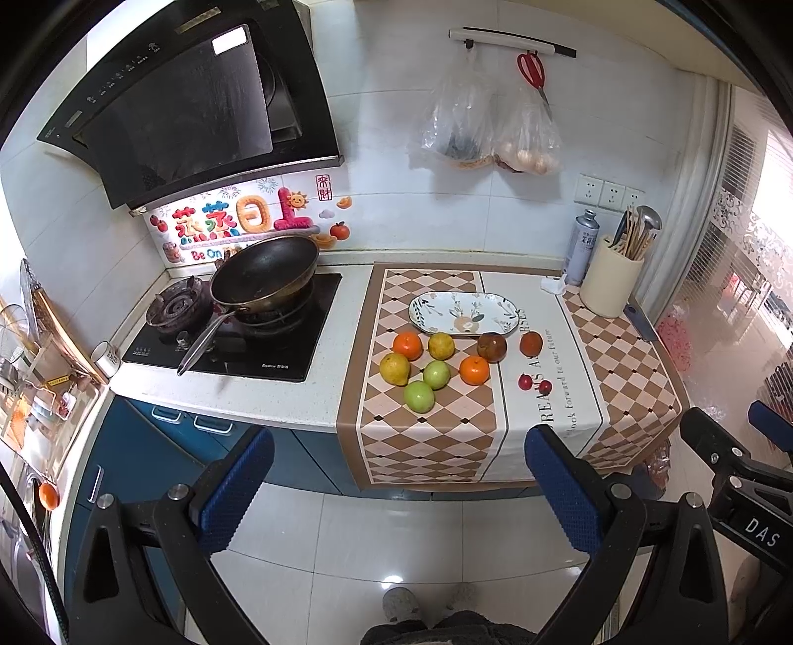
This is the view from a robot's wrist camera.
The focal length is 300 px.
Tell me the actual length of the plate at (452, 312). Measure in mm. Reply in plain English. End to end, the plate at (452, 312) spans about 275 millimetres.
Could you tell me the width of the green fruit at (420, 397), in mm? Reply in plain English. The width of the green fruit at (420, 397) is 57 millimetres.
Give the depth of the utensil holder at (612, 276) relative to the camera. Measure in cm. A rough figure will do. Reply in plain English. The distance between the lens and the utensil holder at (612, 276) is 65 centimetres.
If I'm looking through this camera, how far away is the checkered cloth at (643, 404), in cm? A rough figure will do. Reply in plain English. From the viewpoint of this photo, the checkered cloth at (643, 404) is 53 centimetres away.
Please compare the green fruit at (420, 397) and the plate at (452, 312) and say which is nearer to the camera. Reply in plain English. Of the green fruit at (420, 397) and the plate at (452, 312), the lower depth value goes to the green fruit.
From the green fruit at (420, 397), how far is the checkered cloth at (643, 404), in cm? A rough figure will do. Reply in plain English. From the green fruit at (420, 397) to the checkered cloth at (643, 404) it is 54 centimetres.
